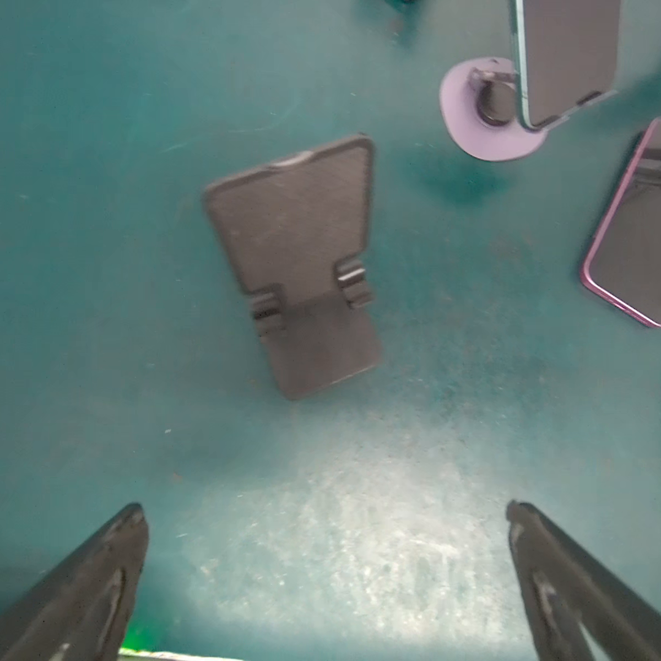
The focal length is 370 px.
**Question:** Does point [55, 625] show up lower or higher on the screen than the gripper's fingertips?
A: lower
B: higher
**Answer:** A: lower

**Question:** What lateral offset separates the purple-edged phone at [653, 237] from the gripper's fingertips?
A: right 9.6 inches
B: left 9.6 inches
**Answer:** A: right 9.6 inches

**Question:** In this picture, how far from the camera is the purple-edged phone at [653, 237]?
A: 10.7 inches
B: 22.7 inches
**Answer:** A: 10.7 inches

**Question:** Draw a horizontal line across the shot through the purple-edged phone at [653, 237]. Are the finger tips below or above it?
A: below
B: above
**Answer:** A: below

